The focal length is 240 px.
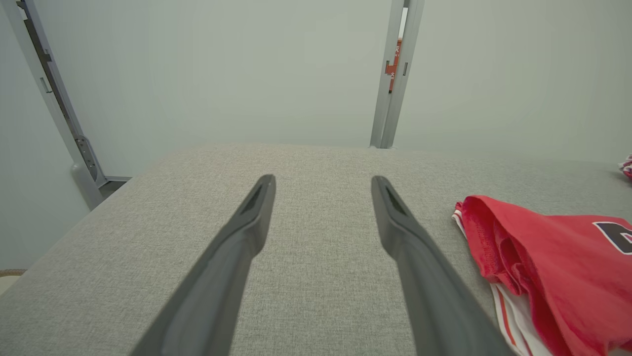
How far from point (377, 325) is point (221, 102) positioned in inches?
28.95

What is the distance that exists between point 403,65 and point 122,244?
2.415ft

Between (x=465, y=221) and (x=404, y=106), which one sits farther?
(x=404, y=106)

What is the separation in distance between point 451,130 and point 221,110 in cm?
74.4

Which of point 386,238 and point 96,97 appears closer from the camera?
point 386,238

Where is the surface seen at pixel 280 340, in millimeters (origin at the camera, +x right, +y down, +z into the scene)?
(-28, 131, 177)

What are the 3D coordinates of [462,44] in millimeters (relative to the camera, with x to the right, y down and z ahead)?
(404, -347, 648)

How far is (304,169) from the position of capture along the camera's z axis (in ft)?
1.26

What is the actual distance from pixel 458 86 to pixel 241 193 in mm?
705

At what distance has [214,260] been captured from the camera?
64mm

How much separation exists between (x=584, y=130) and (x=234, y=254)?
3.822ft

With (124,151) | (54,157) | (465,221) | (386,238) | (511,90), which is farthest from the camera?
(124,151)

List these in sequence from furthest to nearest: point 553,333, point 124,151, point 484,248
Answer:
point 124,151 > point 484,248 > point 553,333

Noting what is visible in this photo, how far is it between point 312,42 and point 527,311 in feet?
2.26

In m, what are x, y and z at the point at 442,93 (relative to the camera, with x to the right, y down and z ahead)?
(0.378, -0.229, 0.715)

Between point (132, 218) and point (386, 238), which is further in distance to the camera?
point (132, 218)

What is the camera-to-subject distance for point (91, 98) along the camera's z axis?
0.74m

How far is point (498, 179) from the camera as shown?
1.244 ft

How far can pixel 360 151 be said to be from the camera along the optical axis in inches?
17.94

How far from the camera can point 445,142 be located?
0.79 meters

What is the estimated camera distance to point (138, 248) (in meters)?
0.24

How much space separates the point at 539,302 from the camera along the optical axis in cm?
17.3

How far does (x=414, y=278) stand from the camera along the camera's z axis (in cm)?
6.7
